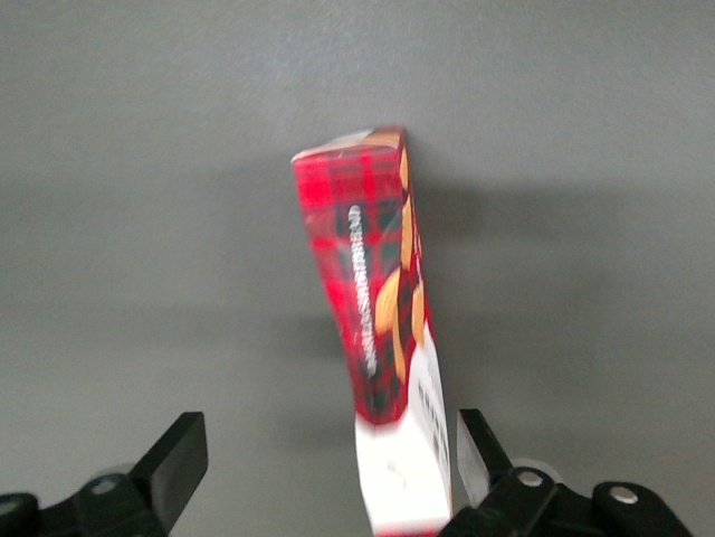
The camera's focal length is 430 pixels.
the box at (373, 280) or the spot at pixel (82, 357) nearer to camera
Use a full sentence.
Between the box at (373, 280) and the spot at pixel (82, 357), the lens is nearest to the box at (373, 280).
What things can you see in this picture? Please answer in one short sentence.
A red plaid and white box lies on a plain grey surface, with two black gripper fingers at the bottom edge.
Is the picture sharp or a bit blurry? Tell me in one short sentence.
The picture is a bit blurry, and the printed text is hard to read.
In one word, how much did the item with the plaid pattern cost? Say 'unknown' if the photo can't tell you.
Unknown
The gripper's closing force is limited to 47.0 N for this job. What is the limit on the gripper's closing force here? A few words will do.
It is 47.0 N.
